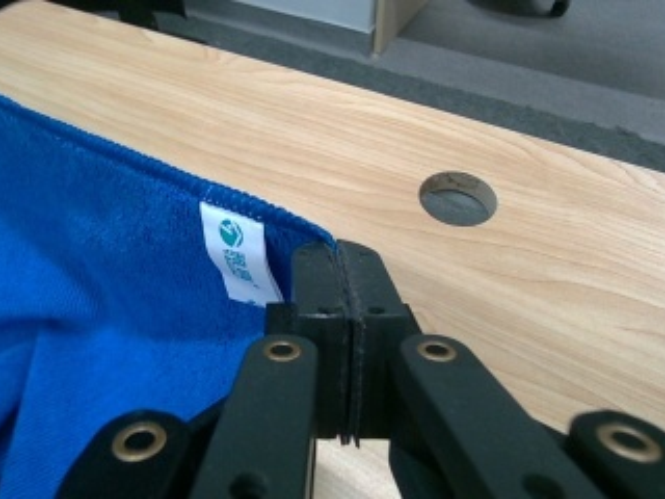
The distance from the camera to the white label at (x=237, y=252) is 6.0 in.
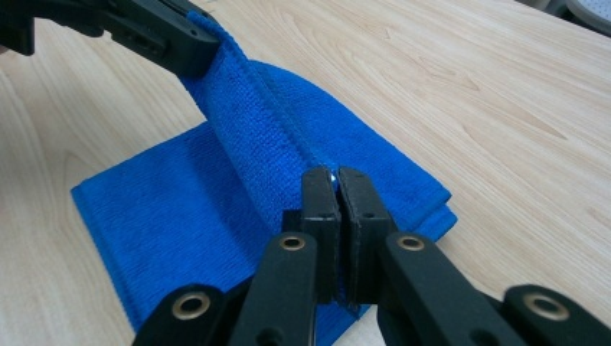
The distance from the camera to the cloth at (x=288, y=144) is 4.5 in.
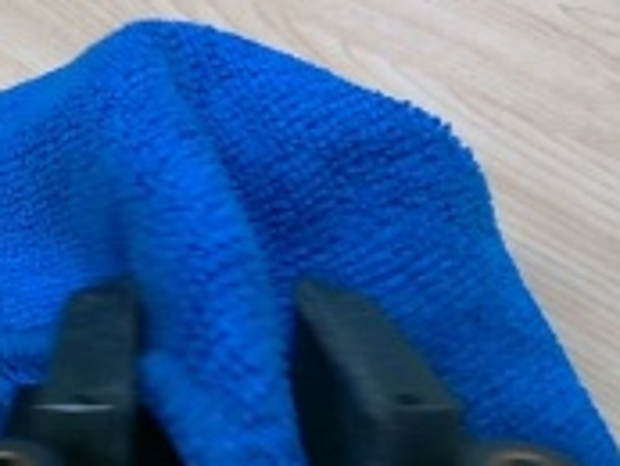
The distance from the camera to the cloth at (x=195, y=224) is 3.8 in.
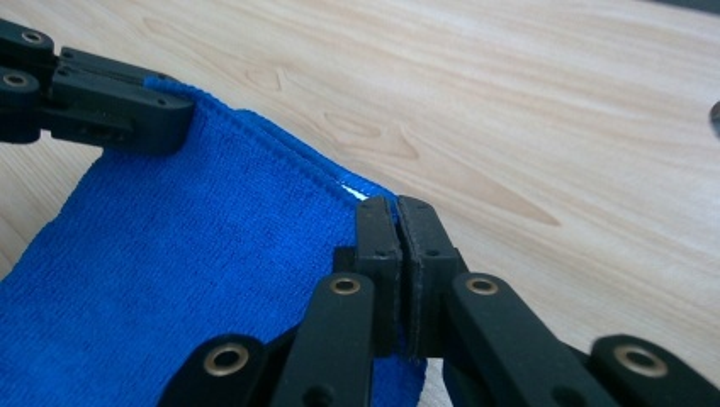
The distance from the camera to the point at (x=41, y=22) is 11.8 in.
